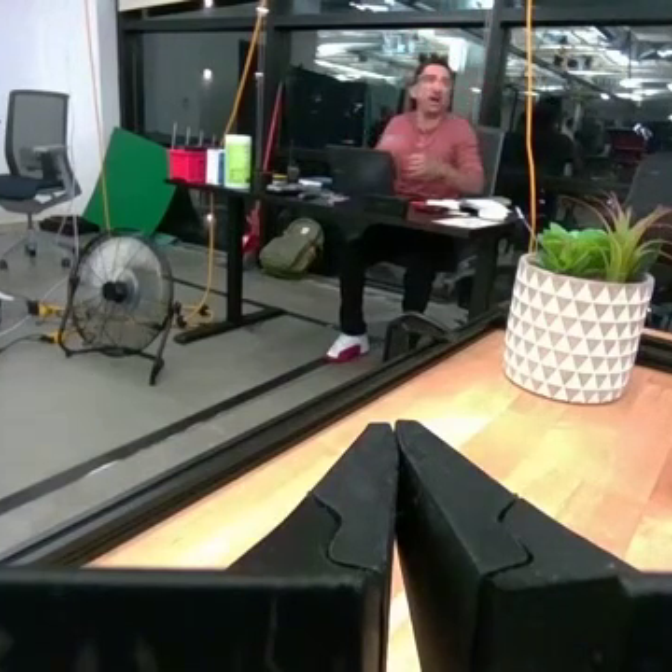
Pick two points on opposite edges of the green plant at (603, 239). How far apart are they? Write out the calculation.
Actual size ≈ 11.5 cm
Endpoints: (541, 233), (661, 246)
Size in the image = √((661 − 541)² + (246 − 233)²) = 121 px
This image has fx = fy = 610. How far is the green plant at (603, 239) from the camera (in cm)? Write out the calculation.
Depth = focal length × actual size ÷ size in the image = 610 × 11.5 ÷ 121 = 58.0 cm
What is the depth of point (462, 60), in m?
3.277
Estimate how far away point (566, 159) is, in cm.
324.5
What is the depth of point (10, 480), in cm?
175.9
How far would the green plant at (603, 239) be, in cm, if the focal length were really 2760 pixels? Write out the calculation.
Depth = focal length × actual size ÷ size in the image = 2760 × 11.5 ÷ 121 = 262.3 cm
